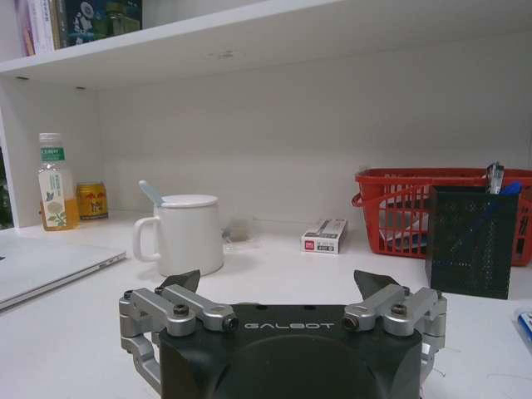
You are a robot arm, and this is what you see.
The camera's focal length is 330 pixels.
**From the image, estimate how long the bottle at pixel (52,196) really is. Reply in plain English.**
Around 8.0 inches long.

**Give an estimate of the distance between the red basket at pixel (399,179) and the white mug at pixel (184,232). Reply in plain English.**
approx 11.3 inches

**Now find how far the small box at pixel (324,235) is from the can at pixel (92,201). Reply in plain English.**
Roughly 21.8 inches.

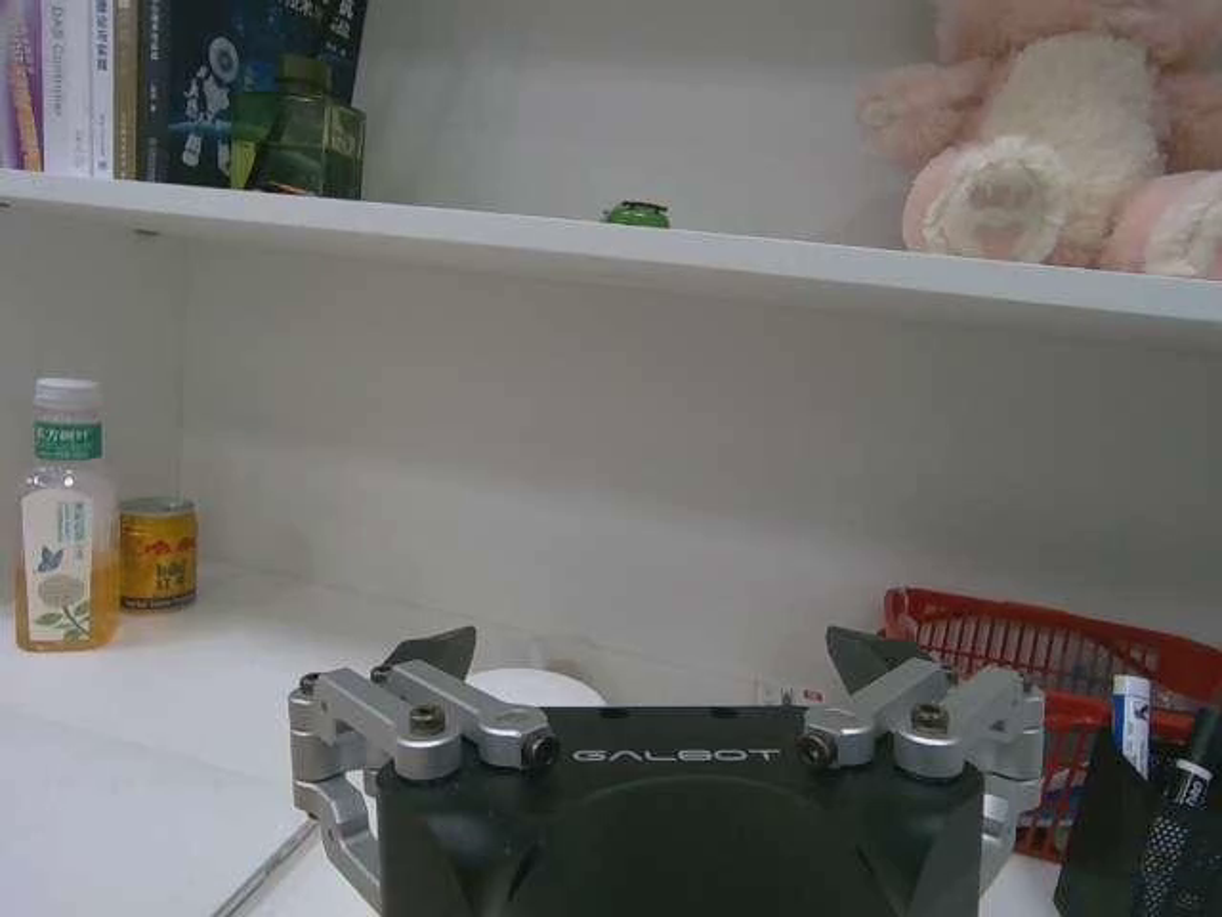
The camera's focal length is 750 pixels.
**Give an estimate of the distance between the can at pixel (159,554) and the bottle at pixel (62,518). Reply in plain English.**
approx 3.9 inches

